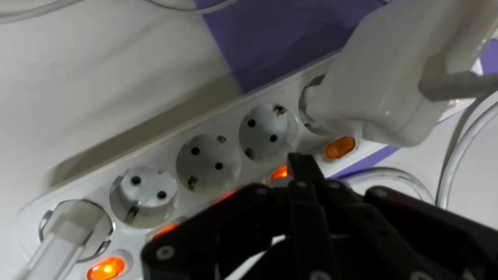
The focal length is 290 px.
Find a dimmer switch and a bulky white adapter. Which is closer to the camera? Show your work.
Dimmer switch: at (341, 147), depth ≈ 19.1 cm
Bulky white adapter: at (381, 77), depth ≈ 11.8 cm
Depths: 11.8 < 19.1
Closer: bulky white adapter
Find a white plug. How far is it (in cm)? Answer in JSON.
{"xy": [72, 231], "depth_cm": 14.9}
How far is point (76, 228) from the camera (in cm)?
15.0
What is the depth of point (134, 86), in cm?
19.6
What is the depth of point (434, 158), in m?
0.257
